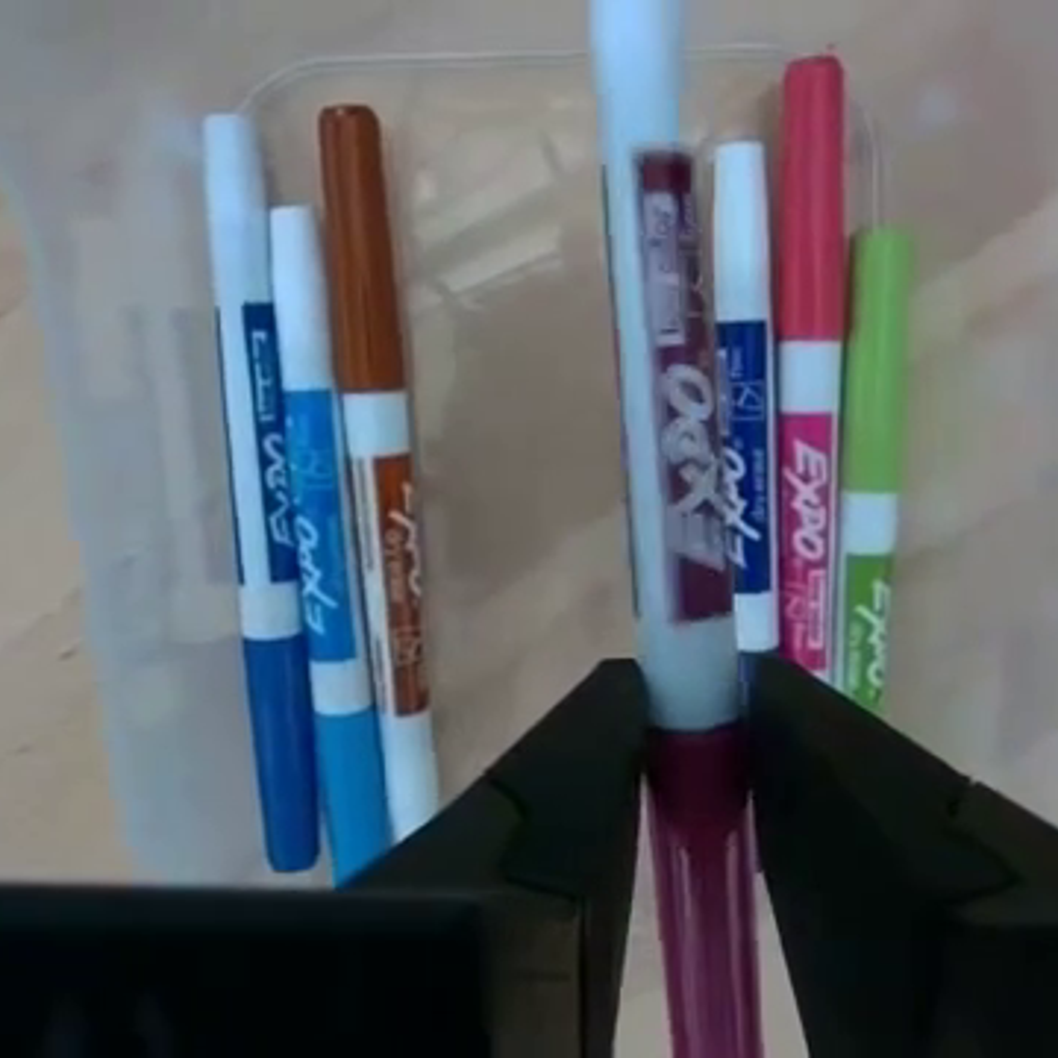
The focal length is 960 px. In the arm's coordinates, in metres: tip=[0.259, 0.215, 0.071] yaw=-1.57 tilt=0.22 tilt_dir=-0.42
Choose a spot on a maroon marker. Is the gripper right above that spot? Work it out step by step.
Maroon marker: at (680, 559)
Spot straight below the gripper: (669, 705)
Gap right in the picture ≈ -0.002 m
Gap up in the picture ≈ 0.019 m
Picture right, in the arm's axes = (cos(yaw), sin(yaw)) = (cos(-1.57), sin(-1.57)) = (0.001, -1.000)
Picture up, in the arm's axes = (-sin(yaw), cos(yaw)) = (1.000, 0.001)
Move = gap right * picture right + gap up * picture up = -0.002 * (0.001, -1.000) + 0.019 * (1.000, 0.001) = (0.019, 0.002) m
New position = tip + move = (0.259, 0.215) + (0.019, 0.002) = (0.278, 0.217) m
Length of the move = sqrt(0.019^2 + 0.002^2) = 0.019 m
Lined up (within 0.02 m)? 0.019 < 0.02, so yes
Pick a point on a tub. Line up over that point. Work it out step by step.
Tub: at (74, 351)
Spot straight below the gripper: (669, 705)
Gap right in the picture ≈ -0.095 m
Gap up in the picture ≈ 0.044 m
Picture right, in the arm's axes = (cos(yaw), sin(yaw)) = (cos(-1.57), sin(-1.57)) = (0.001, -1.000)
Picture up, in the arm's axes = (-sin(yaw), cos(yaw)) = (1.000, 0.001)
Move = gap right * picture right + gap up * picture up = -0.095 * (0.001, -1.000) + 0.044 * (1.000, 0.001) = (0.044, 0.095) m
New position = tip + move = (0.259, 0.215) + (0.044, 0.095) = (0.303, 0.310) m
Length of the move = sqrt(0.044^2 + 0.095^2) = 0.105 m
Lined up before moving (within 0.02 m)? 0.105 >= 0.02, so no
